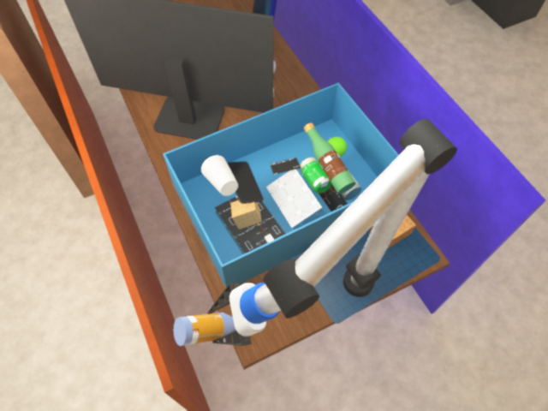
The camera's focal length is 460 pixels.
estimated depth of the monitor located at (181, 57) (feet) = 4.5
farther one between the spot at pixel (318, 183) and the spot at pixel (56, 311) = spot at pixel (56, 311)
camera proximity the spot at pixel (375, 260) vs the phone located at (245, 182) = spot at pixel (375, 260)
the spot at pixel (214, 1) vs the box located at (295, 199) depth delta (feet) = 1.9
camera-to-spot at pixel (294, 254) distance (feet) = 4.4
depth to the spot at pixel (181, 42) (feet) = 4.4
